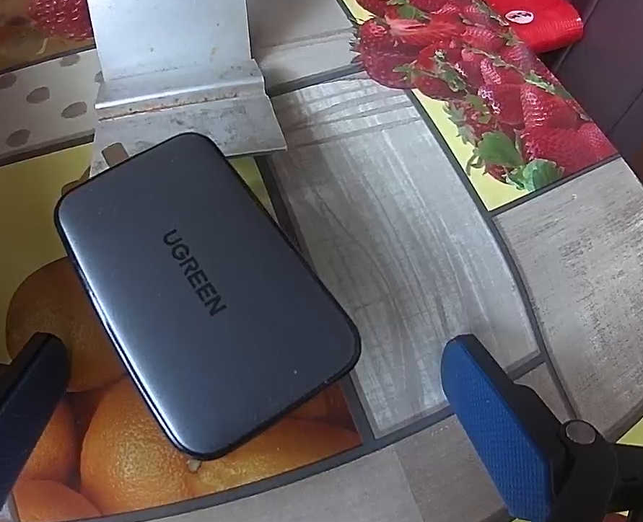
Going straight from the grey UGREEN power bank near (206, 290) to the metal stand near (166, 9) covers 100 mm.
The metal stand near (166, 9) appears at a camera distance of 122 mm.
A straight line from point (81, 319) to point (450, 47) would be 163 mm long.
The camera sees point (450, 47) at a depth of 158 mm.
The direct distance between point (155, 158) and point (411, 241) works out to 75 mm.
